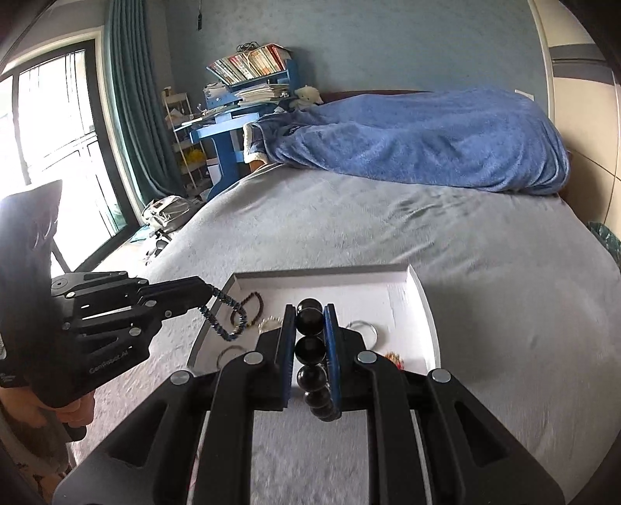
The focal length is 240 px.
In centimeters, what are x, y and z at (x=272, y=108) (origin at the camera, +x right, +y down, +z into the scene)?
(-20.3, -84.1, 118.6)

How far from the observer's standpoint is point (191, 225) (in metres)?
0.637

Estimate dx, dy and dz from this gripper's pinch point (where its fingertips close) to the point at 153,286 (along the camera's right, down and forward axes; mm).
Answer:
(-111, -14, 15)

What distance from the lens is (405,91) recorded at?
117.8 cm

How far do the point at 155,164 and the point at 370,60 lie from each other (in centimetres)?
181.6

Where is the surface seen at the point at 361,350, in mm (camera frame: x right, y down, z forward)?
(20, 35, 82)

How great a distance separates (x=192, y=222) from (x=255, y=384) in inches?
26.59

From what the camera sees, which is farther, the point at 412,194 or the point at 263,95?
the point at 263,95

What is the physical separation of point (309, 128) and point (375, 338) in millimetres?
936

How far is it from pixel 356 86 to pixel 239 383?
5.744 ft

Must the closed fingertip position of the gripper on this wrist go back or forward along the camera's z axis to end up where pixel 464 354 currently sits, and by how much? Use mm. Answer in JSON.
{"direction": "forward", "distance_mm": 106}

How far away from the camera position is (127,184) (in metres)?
1.532

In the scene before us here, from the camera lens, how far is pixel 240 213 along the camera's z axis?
671 millimetres

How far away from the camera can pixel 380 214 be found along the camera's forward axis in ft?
1.824

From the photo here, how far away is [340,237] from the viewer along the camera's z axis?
19.60 inches

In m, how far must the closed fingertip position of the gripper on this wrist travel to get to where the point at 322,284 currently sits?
0.250

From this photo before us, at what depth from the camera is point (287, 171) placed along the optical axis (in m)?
0.945

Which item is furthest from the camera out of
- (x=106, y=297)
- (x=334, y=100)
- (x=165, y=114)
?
(x=165, y=114)

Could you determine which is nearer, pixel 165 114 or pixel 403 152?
pixel 403 152

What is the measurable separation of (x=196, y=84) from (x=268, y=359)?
7.893ft

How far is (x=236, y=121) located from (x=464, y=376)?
5.243 ft

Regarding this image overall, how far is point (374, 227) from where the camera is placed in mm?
509

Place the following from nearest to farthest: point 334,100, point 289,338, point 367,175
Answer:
point 289,338, point 367,175, point 334,100

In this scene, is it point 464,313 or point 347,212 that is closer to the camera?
point 464,313

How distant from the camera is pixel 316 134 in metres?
0.911

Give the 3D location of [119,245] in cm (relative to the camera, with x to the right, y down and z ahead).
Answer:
(-162.9, -8.4, 160.0)

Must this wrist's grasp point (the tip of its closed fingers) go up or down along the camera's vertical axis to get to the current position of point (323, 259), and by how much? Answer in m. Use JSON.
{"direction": "up", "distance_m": 0.028}
